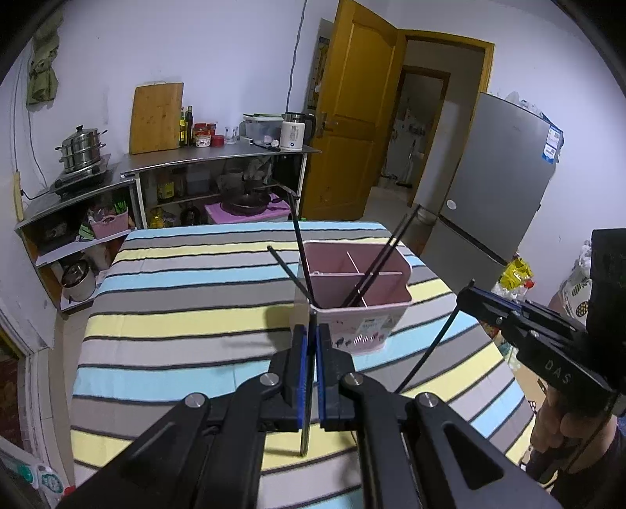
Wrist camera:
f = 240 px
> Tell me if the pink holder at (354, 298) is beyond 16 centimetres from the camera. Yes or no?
yes
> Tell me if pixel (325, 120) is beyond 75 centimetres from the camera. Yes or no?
yes
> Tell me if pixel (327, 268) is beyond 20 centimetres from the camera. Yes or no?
yes
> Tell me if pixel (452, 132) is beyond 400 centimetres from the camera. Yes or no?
no
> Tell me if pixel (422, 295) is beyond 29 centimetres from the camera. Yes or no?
yes
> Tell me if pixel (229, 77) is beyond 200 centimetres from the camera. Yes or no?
no
